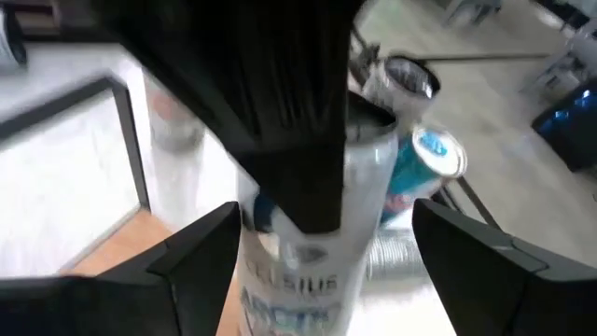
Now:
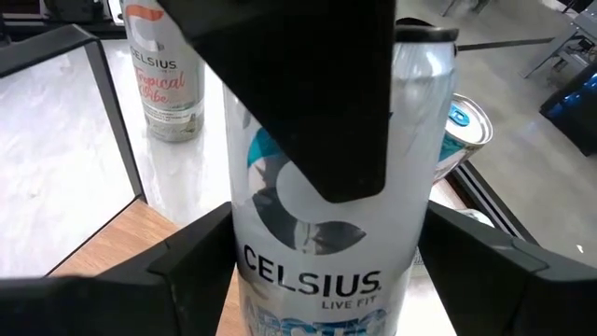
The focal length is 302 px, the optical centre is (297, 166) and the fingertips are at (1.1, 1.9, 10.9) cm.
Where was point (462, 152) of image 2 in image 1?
[439, 179]
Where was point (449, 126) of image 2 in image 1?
[427, 157]
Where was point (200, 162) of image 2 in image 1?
[199, 170]
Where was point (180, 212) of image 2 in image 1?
[179, 215]
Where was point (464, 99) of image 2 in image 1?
[444, 129]
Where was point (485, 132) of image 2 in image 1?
[460, 163]
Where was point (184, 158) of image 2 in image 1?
[184, 166]
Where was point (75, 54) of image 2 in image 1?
[102, 92]
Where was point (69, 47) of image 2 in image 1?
[99, 88]
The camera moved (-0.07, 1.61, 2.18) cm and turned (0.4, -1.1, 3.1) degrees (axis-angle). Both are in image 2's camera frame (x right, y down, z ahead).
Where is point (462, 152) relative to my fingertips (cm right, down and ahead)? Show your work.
Match in image 1: (439, 179)
Lens distortion: small
With the camera's turn undone = (439, 179) rotated by (-0.4, 1.1, -3.1) degrees = (447, 173)
Parallax in y = 173 - 152 = 21 px
Pixels from centre = 173 - 166 = 7 px
Depth = (focal length * move down - pixels from centre * move ahead) / parallax = (302 * 1.61 - 7 * 2.18) / 21 = (486.22 - 15.26) / 21 = 470.96 / 21 = 22.4 cm
Right of the camera ~ 12.4 cm
Down from the camera ~ -1.0 cm
From the fingertips = (right, down, depth) - fingertips = (12.4, -1.0, 22.4) - (1.1, 1.9, 10.9) = (11.3, -2.9, 11.5) cm
If I closed now, would that point be between the fingertips? no
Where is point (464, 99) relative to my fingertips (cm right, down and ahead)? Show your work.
Match in image 1: (444, 129)
Lens distortion: small
With the camera's turn undone = (444, 129) rotated by (-0.4, 1.1, -3.1) degrees = (449, 123)
Parallax in y = 123 - 99 = 24 px
Pixels from centre = 123 - 166 = -43 px
Depth = (focal length * move down - pixels from centre * move ahead) / parallax = (302 * 1.61 - (-43) * 2.18) / 24 = (486.22 - (-93.74)) / 24 = 579.96 / 24 = 24.2 cm
Right of the camera = (x - centre x) * depth / focal length = (464 - 297) * 24.2 / 302 = 13.4 cm
Down from the camera = (y - centre y) * depth / focal length = (99 - 166) * 24.2 / 302 = -5.4 cm
From the fingertips = (right, down, depth) - fingertips = (13.4, -5.4, 24.2) - (1.1, 1.9, 10.9) = (12.3, -7.3, 13.3) cm
If I closed now, would that point be between the fingertips? no
